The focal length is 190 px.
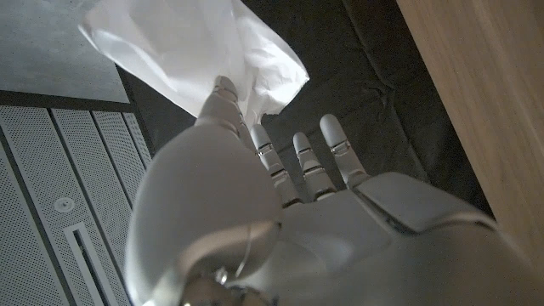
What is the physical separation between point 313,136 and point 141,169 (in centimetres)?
137.0

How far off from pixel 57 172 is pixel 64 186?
83mm

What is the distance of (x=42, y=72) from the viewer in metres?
1.009

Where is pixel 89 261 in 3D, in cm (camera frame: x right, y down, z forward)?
(-91.7, 48.9, 97.4)

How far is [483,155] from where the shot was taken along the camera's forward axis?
34.8 centimetres

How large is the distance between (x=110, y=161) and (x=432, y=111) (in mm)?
1657

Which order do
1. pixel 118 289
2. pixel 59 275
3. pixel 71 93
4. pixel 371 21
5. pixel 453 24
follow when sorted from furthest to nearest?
pixel 71 93 → pixel 118 289 → pixel 59 275 → pixel 371 21 → pixel 453 24

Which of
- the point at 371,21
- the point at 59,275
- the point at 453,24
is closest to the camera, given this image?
the point at 453,24

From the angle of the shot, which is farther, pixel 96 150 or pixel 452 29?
pixel 96 150

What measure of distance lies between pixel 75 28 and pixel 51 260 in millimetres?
999

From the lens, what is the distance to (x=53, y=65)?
1.001 m

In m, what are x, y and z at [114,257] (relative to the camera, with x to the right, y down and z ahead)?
(-0.857, 0.513, 1.056)

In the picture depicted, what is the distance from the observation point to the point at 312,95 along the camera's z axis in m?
0.498

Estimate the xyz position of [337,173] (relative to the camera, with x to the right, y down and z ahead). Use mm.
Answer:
(188, 39, 507)

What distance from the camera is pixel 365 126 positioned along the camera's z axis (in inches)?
18.70

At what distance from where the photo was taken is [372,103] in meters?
0.463

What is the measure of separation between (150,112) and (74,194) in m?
0.803

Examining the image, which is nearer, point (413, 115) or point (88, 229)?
point (413, 115)

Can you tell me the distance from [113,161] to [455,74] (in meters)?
1.669

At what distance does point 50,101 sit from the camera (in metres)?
1.159

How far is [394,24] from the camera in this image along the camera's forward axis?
1.402ft

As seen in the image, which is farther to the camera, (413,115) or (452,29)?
(413,115)

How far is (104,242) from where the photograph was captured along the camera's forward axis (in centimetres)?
105.6
